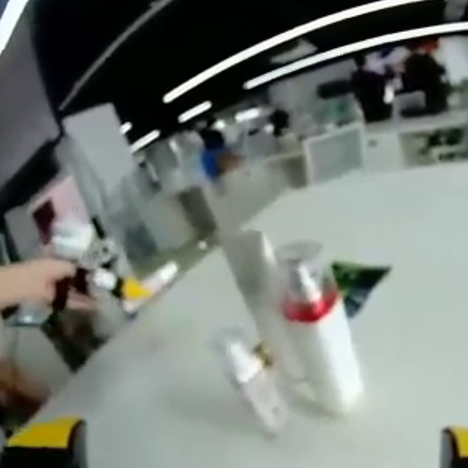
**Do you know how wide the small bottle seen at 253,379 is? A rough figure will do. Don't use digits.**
Thirty-two millimetres.

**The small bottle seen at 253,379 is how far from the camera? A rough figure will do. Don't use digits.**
Two hundred fifty-five millimetres.

